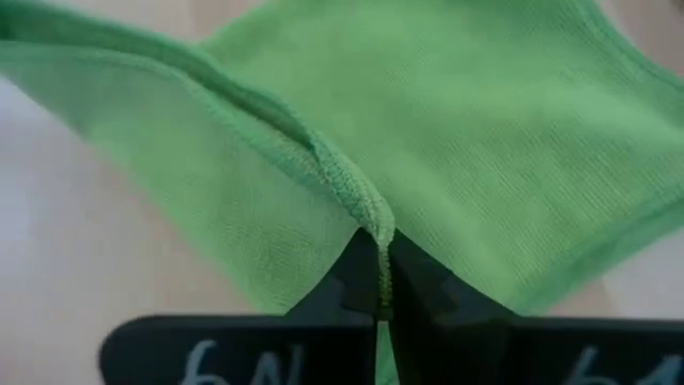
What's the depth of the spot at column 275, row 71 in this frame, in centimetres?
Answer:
18.2
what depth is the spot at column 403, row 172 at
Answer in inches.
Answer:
6.3
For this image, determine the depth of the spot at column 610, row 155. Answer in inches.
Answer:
5.9
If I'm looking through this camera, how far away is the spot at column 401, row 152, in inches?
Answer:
6.4
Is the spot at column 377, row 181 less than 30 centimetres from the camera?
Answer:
Yes
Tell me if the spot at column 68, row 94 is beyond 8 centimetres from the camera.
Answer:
Yes
